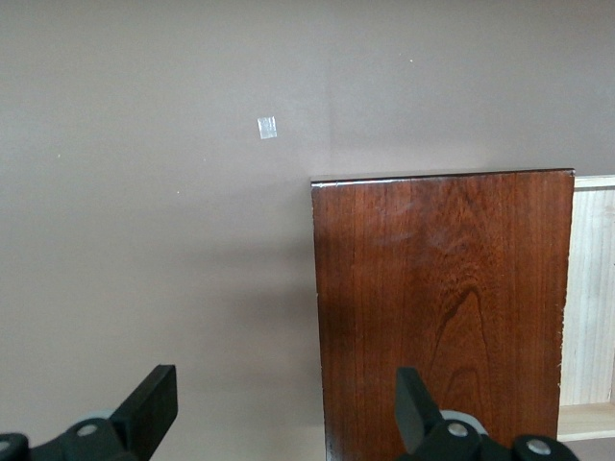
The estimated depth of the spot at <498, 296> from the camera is 376 mm.
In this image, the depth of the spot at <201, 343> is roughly 605 mm.
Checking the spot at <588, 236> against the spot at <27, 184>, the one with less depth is the spot at <588, 236>.
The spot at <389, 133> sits 549 mm from the camera.
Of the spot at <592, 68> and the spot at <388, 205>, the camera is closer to the spot at <388, 205>.
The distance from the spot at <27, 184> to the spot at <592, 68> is 852 mm.
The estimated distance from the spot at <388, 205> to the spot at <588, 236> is 297 mm.
